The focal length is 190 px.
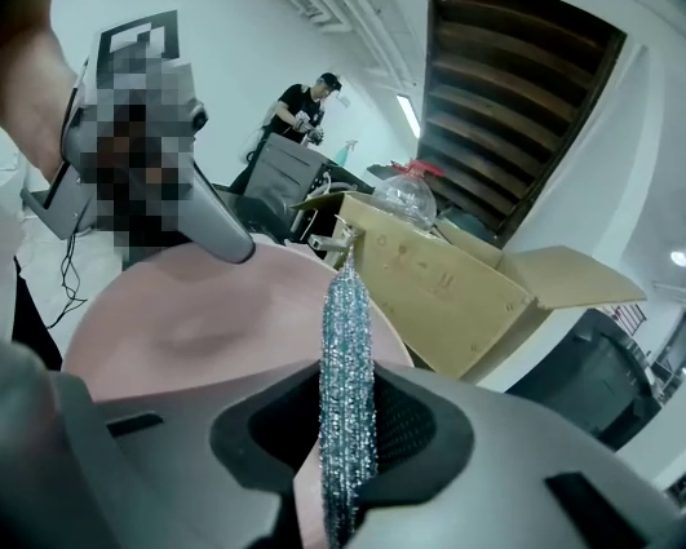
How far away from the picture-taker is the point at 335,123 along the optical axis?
230.4 cm

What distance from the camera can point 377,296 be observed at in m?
0.52

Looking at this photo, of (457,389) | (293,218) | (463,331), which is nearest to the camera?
(457,389)

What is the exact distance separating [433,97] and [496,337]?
2.02 meters

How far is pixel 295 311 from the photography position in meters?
0.16

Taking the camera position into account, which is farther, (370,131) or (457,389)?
(370,131)

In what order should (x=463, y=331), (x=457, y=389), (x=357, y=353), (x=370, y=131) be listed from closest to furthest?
(x=457, y=389), (x=357, y=353), (x=463, y=331), (x=370, y=131)

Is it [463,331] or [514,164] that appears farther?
[514,164]

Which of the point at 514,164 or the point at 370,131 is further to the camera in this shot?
the point at 370,131

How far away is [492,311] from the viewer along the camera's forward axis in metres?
0.34

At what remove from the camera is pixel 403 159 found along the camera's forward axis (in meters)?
3.67

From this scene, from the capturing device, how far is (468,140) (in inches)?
53.27

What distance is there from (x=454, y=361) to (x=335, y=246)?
0.40 m

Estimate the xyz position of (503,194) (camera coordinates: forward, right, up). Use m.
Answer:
(1.488, 1.563, 0.774)

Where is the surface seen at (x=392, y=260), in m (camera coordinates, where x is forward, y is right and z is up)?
(0.474, 0.122, 0.035)

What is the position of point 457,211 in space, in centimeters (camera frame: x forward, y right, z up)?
(125.8, 84.0, 46.0)

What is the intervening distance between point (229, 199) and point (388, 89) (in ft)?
9.79

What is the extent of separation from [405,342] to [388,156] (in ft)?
12.62

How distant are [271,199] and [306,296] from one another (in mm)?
920

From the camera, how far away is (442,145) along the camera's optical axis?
1629 mm

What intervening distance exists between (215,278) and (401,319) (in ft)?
1.45

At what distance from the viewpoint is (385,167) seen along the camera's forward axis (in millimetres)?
1360

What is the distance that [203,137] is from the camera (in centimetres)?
147.4
